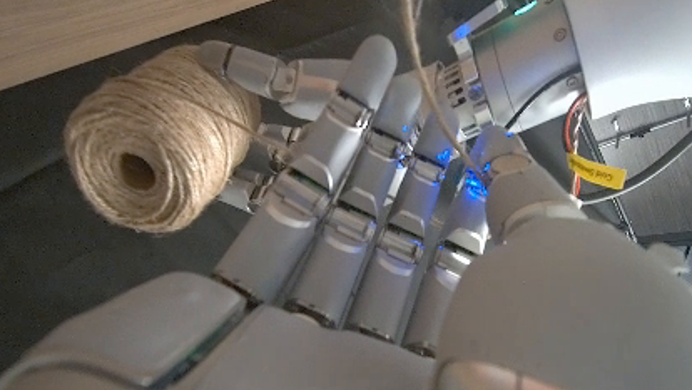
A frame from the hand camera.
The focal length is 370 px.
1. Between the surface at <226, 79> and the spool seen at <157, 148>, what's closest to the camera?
The spool seen at <157, 148>
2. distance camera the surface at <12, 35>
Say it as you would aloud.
Sixteen inches
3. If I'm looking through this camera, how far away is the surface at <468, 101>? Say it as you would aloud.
Eight inches
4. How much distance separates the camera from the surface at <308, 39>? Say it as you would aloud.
Twenty-seven inches
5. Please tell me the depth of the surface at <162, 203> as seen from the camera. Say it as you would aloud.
Eight inches
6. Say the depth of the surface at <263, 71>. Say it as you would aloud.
Nine inches
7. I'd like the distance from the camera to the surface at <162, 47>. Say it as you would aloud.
Twenty-two inches
